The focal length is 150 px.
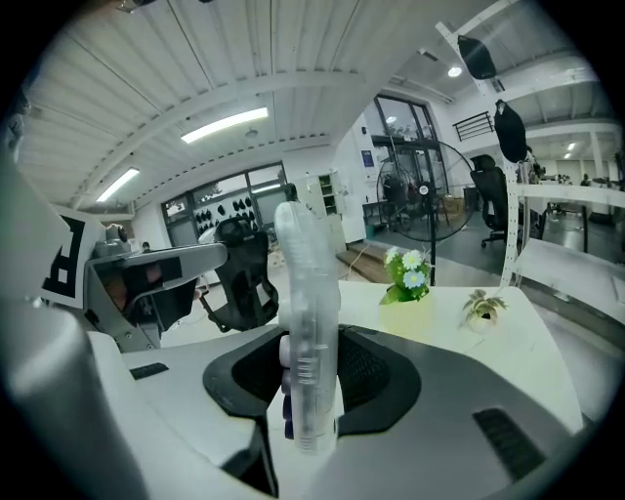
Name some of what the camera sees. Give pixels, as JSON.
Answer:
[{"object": "calculator", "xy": [307, 321]}]

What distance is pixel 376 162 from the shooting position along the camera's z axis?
334.2cm

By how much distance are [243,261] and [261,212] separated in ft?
9.181

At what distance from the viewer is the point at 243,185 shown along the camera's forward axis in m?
3.182

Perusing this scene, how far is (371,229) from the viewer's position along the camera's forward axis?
3.175 meters

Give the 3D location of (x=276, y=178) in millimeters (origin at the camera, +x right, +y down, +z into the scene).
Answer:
(-891, -1773, 3300)

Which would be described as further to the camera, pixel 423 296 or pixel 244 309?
pixel 244 309

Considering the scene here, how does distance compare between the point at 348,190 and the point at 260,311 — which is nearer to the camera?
the point at 260,311

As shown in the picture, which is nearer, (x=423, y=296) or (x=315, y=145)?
(x=423, y=296)

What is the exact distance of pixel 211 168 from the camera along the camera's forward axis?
2.727 meters

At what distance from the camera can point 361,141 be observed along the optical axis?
3190 millimetres

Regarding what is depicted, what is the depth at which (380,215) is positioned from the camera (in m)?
3.515

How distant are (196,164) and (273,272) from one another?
3.005m

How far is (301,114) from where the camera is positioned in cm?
204.8

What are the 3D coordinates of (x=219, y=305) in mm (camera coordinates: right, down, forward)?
(-1659, 952, 2244)

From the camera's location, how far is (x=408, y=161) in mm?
3778

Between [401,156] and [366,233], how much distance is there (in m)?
3.045

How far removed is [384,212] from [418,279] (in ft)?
12.502
